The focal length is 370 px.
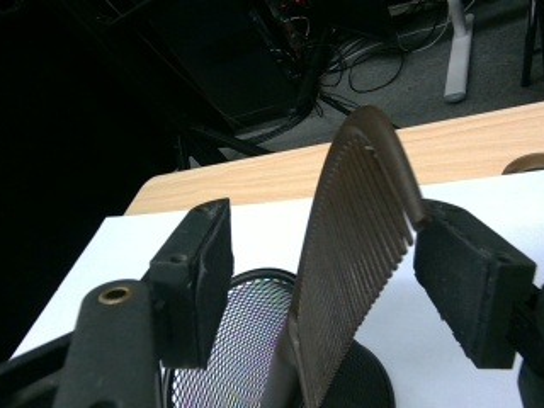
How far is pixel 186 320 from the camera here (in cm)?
7.6

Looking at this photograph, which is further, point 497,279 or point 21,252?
point 21,252

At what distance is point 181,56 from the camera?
1511 millimetres

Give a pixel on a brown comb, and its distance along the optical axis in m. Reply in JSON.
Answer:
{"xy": [359, 247], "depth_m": 0.069}

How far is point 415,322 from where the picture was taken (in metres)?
0.230

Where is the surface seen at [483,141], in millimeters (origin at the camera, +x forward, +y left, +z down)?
(312, -186, -54)

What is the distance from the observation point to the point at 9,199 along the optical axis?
43.59 inches

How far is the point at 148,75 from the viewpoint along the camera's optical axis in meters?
1.334

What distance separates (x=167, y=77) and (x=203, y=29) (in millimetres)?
232

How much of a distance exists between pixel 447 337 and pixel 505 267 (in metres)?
0.175

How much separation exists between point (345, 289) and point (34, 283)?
1309mm

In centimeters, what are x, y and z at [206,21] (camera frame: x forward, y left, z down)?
(140.1, 24.4, -68.8)

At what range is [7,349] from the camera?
1.070 meters

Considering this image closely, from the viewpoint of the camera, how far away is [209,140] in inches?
61.66

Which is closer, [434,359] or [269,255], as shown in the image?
[434,359]

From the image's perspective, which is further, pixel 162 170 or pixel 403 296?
pixel 162 170

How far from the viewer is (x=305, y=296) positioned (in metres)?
0.115

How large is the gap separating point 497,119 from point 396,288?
0.189 metres
